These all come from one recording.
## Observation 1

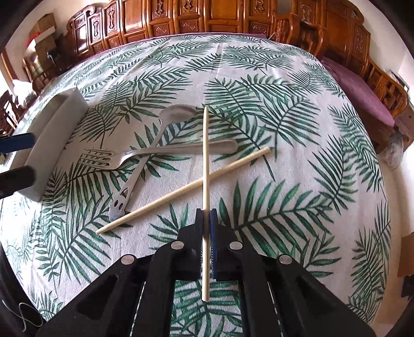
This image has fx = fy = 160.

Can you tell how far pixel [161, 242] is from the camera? roughly 4.8 inches
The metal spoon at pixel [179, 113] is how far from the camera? roughly 7.4 inches
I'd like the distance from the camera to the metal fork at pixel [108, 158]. roughly 6.4 inches
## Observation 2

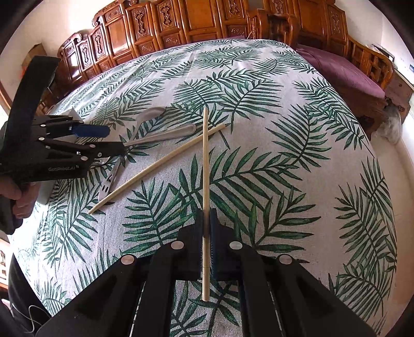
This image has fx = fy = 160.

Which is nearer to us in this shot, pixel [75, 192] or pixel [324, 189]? pixel [324, 189]
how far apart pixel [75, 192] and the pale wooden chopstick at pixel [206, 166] roughly 7.6 inches
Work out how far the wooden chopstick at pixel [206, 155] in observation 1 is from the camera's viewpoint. roughly 5.9 inches
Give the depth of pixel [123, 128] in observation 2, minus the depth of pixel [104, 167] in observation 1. 2.4 inches
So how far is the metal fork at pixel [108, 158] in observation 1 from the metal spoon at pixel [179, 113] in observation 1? roughly 4.0 inches
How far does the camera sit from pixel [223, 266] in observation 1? roughly 2.7 inches
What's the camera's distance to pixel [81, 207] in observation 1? roughly 5.4 inches
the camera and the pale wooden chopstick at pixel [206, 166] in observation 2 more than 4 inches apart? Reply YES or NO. YES
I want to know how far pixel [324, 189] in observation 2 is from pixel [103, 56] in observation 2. roughly 67.7 inches
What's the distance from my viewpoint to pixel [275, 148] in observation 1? roughly 6.2 inches
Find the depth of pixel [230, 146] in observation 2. roughly 6.4 inches
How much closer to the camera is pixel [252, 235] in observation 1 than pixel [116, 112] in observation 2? 5.3 inches
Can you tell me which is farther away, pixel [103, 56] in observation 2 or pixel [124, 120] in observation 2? pixel [103, 56] in observation 2
